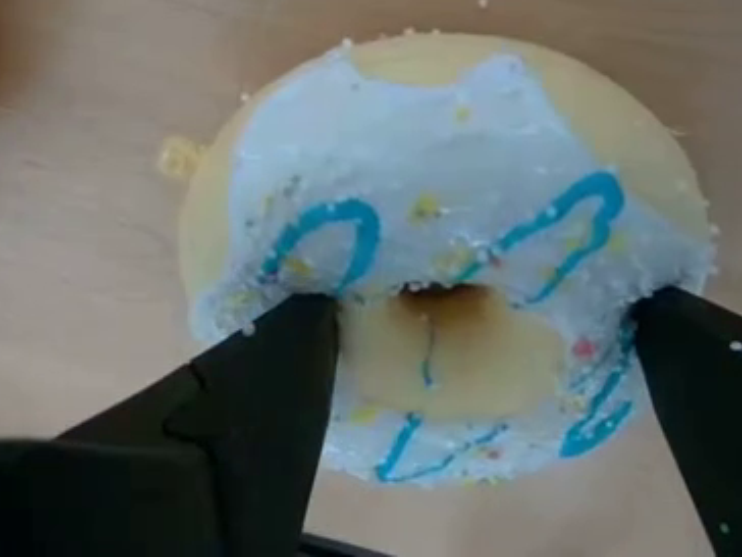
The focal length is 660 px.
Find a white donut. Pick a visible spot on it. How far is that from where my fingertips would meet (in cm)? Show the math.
Where the fingertips would meet: at (492, 307), depth ≈ 10.9 cm
White donut: at (445, 180), depth ≈ 8.4 cm
Ahead = object depth - fingertip depth = 8.4 - 10.9 = -2.5 cm
Right of the fingertips ≈ -0.8 cm
Down from the fingertips ≈ -2.0 cm
Straight-line distance = √(ahead² + right² + down²) = √((-2.5)² + (-0.8)² + (-2.0)²) = 3.3 cm
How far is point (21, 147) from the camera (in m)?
0.121
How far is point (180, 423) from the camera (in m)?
0.060
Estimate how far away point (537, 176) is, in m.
0.084
